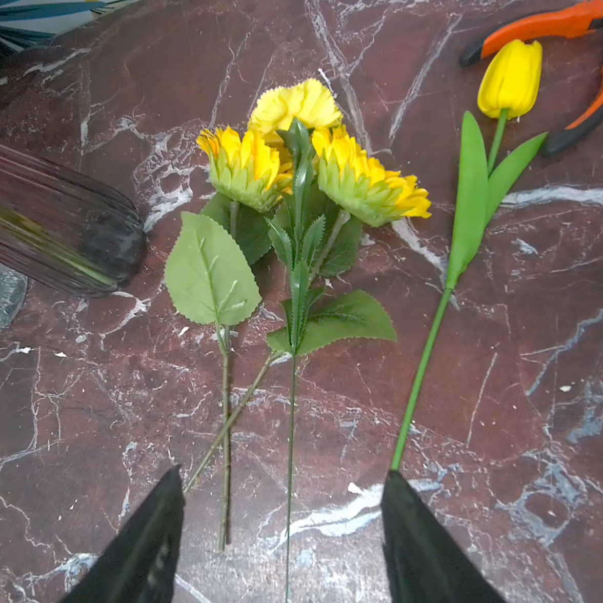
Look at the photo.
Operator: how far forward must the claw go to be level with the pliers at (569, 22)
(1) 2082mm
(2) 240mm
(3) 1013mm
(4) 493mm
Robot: 2
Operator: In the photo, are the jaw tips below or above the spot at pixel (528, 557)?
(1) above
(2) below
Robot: 1
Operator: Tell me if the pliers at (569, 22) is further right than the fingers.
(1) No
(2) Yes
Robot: 2
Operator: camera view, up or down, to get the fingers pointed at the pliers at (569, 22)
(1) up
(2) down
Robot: 1
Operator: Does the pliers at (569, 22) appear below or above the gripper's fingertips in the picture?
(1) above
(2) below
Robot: 1
